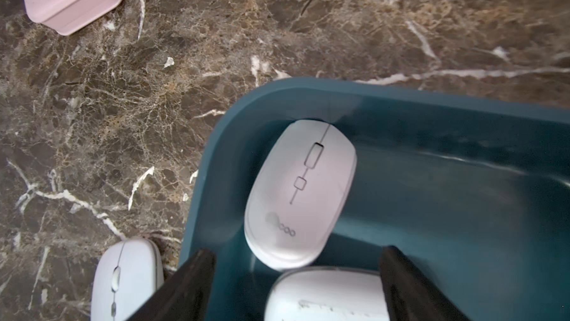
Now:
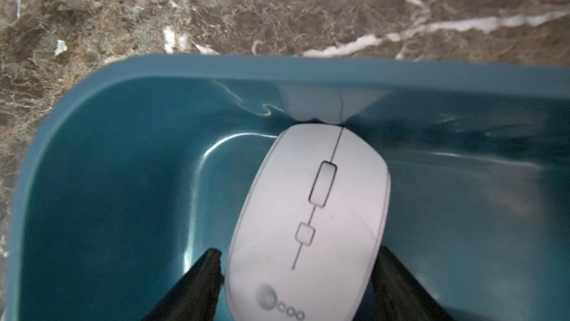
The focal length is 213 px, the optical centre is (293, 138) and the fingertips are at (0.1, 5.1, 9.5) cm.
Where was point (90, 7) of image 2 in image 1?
[196, 37]
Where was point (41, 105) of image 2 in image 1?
[147, 102]
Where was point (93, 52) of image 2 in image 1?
[194, 67]
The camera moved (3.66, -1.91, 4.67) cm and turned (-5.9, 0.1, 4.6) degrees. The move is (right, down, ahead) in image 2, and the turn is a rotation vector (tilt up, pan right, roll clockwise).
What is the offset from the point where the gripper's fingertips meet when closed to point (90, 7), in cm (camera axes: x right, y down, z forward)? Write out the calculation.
Match in image 1: (196, 37)
Lens distortion: small
Corrected for the turn = (196, 37) rotated by (5.9, -0.1, -4.6) degrees = (181, 17)
Parallax in x = 181 − 90 = 91 px
Pixels from centre = 181 − 293 = -112 px
Depth = (focal length × move right − pixels from centre × move ahead) / parallax = (213 × 3.66 − (-112) × 4.67) / 91 = (779.58 − (-523.04)) / 91 = 1302.62 / 91 = 14.3 cm
Right of the camera ≈ -13.7 cm
Down from the camera ≈ -8.2 cm
Offset = (right, down, depth) − fingertips = (-13.7, -8.2, 14.3) − (0.1, 5.1, 9.5) = (-13.8, -13.3, 4.8) cm
Between the fingers? no
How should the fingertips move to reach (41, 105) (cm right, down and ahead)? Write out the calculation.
Match in image 1: (147, 102)
Lens distortion: small
Corrected for the turn = (147, 102) rotated by (5.9, -0.1, -4.6) degrees = (140, 91)
Parallax in x = 140 − 41 = 99 px
Pixels from centre = 140 − 293 = -153 px
Depth = (focal length × move right − pixels from centre × move ahead) / parallax = (213 × 3.66 − (-153) × 4.67) / 99 = (779.58 − (-714.51)) / 99 = 1494.09 / 99 = 15.1 cm
Right of the camera ≈ -18.0 cm
Down from the camera ≈ -2.2 cm
Offset = (right, down, depth) − fingertips = (-18.0, -2.2, 15.1) − (0.1, 5.1, 9.5) = (-18.1, -7.3, 5.6) cm
Between the fingers? no
